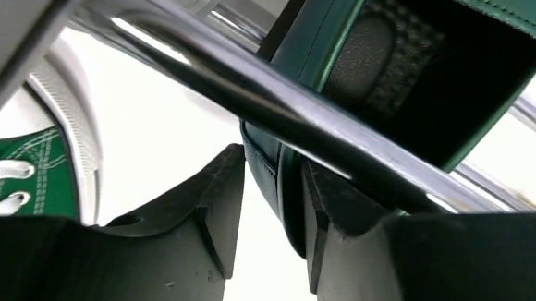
To slide the green canvas sneaker to the horizontal centre of the photo, which way should it move, right or left?
right
For the slowest grab of the green canvas sneaker, should the gripper parked at the left or right edge of the picture be used?
right
